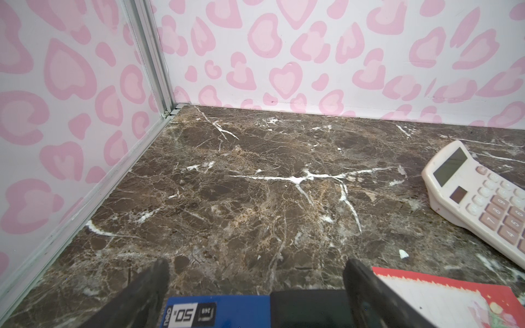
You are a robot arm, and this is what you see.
**Is the calculator at a distance of less than 7.4 inches from the tips of the gripper fingers? Yes or no?**
No.

